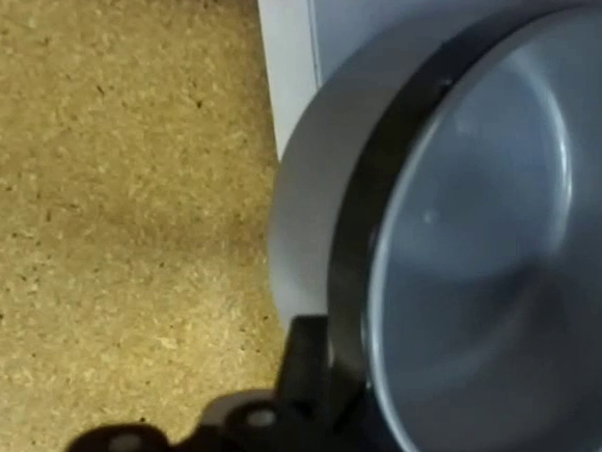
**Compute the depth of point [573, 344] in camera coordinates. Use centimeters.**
Estimated at 21.8 centimeters.

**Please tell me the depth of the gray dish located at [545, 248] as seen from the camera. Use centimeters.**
22.6 centimeters or so.

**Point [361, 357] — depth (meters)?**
0.152 meters from the camera.

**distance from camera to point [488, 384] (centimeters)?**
Around 21.1 centimeters.

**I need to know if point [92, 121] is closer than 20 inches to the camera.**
yes

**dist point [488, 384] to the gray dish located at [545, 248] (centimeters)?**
About 4.6 centimeters, straight-line.

